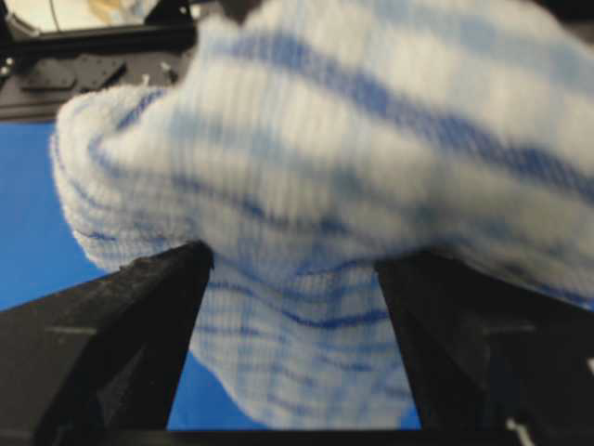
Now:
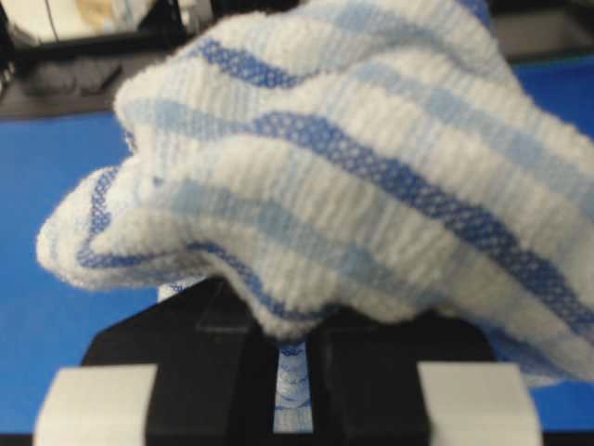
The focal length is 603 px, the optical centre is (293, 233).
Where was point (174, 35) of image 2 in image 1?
[182, 30]
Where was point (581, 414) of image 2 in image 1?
out of view
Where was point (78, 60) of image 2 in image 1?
[79, 57]
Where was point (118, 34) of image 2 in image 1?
[125, 26]
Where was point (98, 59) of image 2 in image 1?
[101, 57]
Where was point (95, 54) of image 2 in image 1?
[98, 48]
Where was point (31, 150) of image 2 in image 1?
[25, 151]
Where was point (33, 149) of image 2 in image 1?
[29, 149]
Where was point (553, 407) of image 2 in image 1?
out of view
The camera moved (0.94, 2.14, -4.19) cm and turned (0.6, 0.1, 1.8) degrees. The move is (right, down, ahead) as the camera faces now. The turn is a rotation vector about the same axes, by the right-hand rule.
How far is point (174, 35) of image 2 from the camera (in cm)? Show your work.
Same point in image 1: (182, 30)
Lens distortion: small
Without the rotation = (182, 30) rotated by (-0.6, -0.1, -1.8) degrees = (175, 41)
Parallax in y = 41 − 35 = 6 px, too small to triangulate
Depth by eye ≈ 80.2 cm
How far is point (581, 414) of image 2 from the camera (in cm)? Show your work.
Same point in image 1: out of view, so can't triangulate
Depth by eye ≈ 37.7 cm
